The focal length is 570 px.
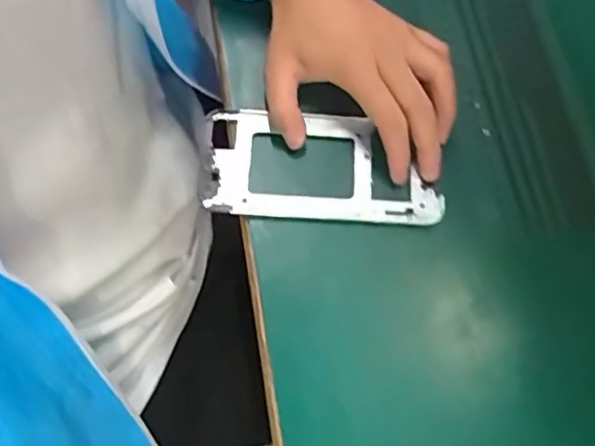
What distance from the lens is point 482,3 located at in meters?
0.444

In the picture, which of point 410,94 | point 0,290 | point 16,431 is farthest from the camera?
point 410,94

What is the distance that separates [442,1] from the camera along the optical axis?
17.36 inches

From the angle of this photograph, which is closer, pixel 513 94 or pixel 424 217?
pixel 424 217

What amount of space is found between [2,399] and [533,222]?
0.335m

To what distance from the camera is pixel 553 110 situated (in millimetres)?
414

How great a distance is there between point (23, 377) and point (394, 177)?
25.4 centimetres

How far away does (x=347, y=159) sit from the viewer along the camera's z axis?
0.383 meters

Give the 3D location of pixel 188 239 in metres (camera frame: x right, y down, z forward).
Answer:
(-0.092, 0.014, 0.480)

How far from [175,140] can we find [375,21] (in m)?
0.203

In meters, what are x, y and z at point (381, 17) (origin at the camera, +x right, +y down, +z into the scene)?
(0.057, -0.138, 0.382)

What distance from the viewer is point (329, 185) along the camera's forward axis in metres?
0.375

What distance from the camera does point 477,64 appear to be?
419mm

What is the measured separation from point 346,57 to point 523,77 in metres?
0.145

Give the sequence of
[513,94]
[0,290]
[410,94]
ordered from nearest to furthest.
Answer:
[0,290]
[410,94]
[513,94]

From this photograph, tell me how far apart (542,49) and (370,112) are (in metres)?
0.166

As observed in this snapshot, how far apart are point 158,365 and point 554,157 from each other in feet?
1.188

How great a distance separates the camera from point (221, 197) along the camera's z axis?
1.206ft

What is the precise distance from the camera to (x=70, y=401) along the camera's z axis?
367mm

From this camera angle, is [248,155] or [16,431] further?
[248,155]

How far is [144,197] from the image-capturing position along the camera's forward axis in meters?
0.424

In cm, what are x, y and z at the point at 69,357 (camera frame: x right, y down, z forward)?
(-14.3, 8.4, 35.6)

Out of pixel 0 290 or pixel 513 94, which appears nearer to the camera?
pixel 0 290
